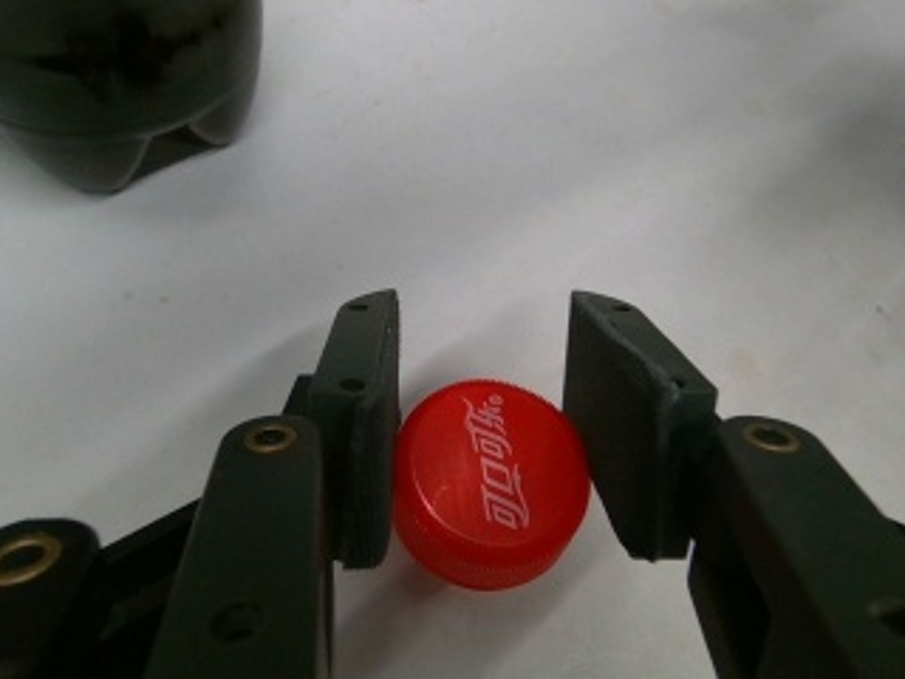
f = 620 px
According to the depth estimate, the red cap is 9cm from the camera.
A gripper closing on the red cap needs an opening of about 3cm.
